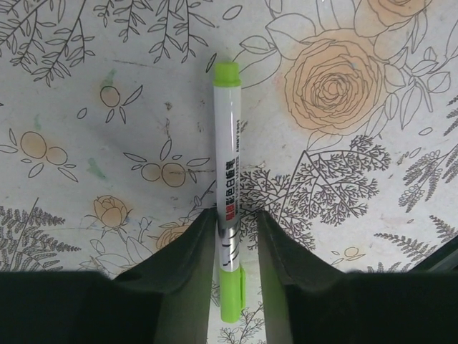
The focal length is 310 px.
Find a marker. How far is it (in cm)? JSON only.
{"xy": [226, 82], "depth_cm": 11.2}
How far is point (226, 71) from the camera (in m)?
0.11
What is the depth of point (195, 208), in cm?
14.9
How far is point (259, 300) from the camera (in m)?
0.18
